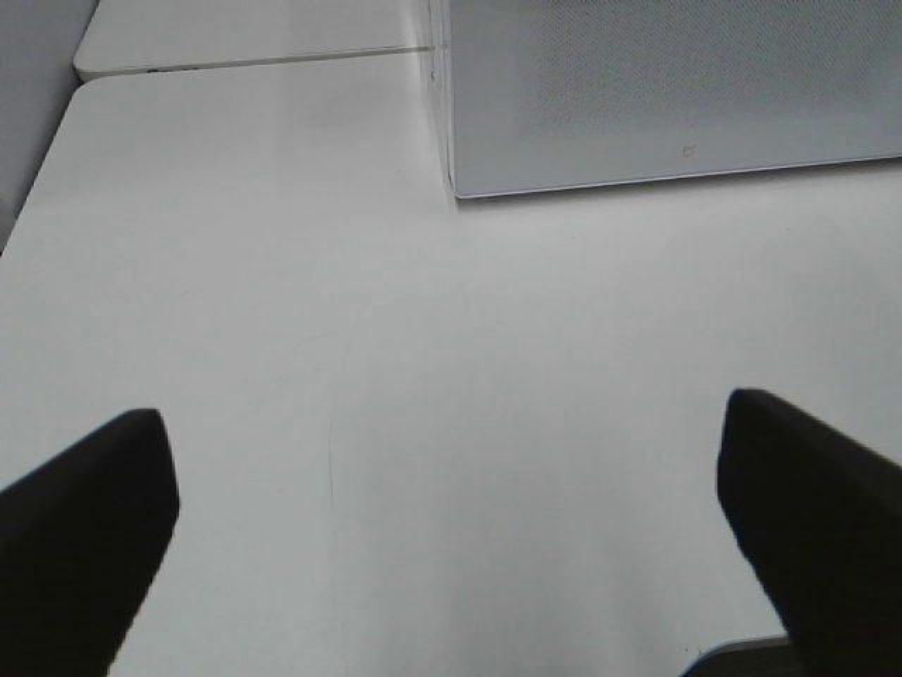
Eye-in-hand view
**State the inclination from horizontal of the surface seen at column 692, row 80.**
88°

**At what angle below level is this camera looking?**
52°

